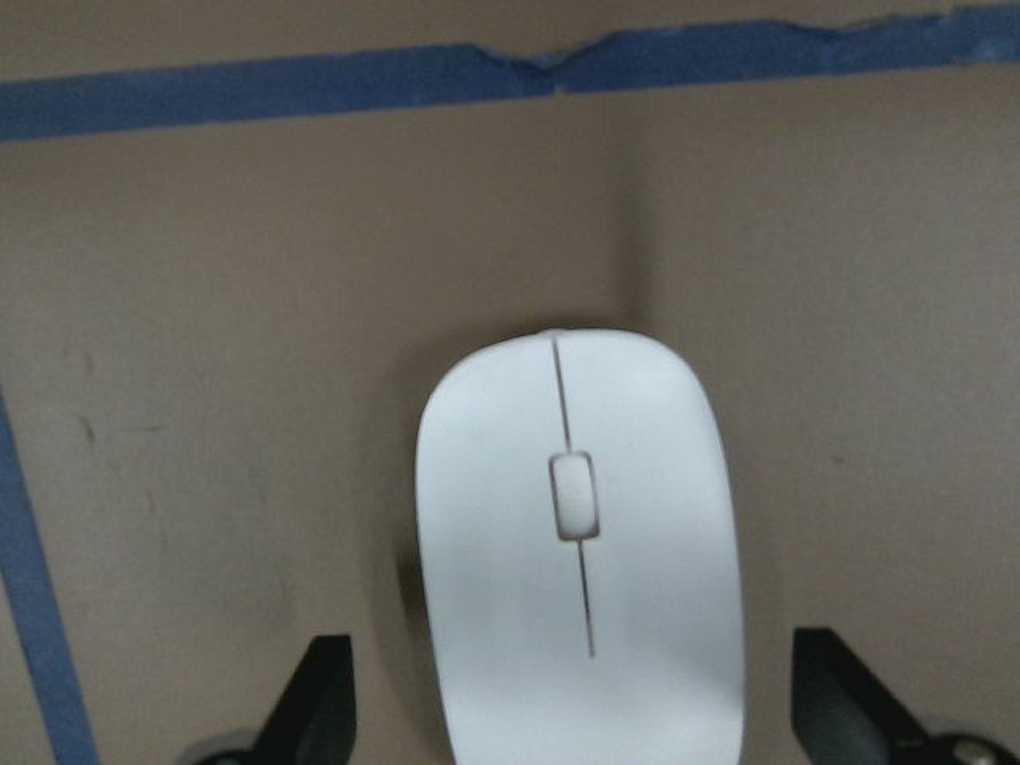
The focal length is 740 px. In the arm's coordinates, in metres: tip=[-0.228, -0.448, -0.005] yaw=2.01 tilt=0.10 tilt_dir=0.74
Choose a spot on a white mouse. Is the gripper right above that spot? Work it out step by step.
White mouse: at (579, 541)
Going straight down, the gripper lands at: (568, 651)
Error right in the picture ≈ 0.001 m
Error up in the picture ≈ 0.035 m
Picture right, in the arm's axes = (cos(yaw), sin(yaw)) = (cos(2.01), sin(2.01)) = (-0.425, 0.905)
Picture up, in the arm's axes = (-sin(yaw), cos(yaw)) = (-0.905, -0.425)
Move = error right × picture right + error up × picture up = 0.001 × (-0.425, 0.905) + 0.035 × (-0.905, -0.425) = (-0.032, -0.014) m
Goal = tip + move = (-0.228, -0.448) + (-0.032, -0.014) = (-0.260, -0.462) m
Length of the move = √((-0.032)² + (-0.014)²) = 0.035 m
Lined up (within 0.02 m)? 0.035 ≥ 0.02, so no
